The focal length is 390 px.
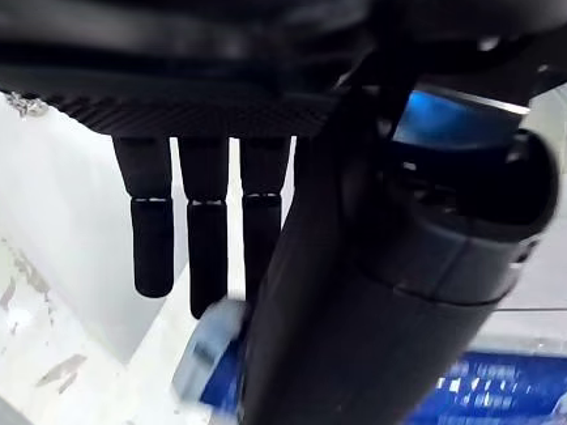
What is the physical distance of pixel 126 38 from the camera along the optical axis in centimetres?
5.0

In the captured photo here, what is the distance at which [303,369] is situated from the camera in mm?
67

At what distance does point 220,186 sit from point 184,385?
0.215 ft

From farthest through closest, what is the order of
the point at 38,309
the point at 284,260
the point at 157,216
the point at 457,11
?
1. the point at 38,309
2. the point at 157,216
3. the point at 284,260
4. the point at 457,11

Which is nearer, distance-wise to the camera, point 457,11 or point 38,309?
point 457,11

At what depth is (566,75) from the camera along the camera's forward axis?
0.178ft

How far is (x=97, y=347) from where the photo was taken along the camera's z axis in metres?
0.33

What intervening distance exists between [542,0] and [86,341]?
35.9cm

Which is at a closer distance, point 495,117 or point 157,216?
point 495,117

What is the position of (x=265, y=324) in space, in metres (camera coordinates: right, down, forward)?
(-0.003, 0.021, 0.073)

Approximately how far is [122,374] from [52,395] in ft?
0.24

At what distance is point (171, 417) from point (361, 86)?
43.2 cm

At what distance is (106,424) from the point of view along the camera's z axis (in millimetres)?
320

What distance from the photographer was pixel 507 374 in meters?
0.14

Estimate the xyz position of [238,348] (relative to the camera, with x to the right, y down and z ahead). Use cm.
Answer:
(-1.3, 4.0, 11.3)

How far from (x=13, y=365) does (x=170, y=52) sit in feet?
0.98

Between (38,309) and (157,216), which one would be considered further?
(38,309)

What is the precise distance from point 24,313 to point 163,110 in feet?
0.90

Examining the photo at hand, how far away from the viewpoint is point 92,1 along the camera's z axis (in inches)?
1.81

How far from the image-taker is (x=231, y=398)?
0.371 ft

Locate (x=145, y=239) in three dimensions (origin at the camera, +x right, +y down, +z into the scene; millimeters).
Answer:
(-48, 10, 138)

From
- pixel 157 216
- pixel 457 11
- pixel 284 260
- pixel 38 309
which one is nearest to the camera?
pixel 457 11

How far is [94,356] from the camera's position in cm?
32.4
